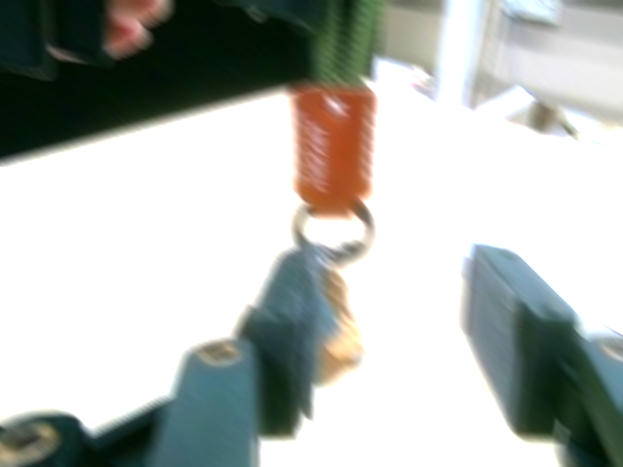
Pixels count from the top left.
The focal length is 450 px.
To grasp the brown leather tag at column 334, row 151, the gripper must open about twenty-four millimetres.
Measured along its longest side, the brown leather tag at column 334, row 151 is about thirty-seven millimetres.
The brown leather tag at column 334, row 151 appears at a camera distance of one hundred twenty-seven millimetres.
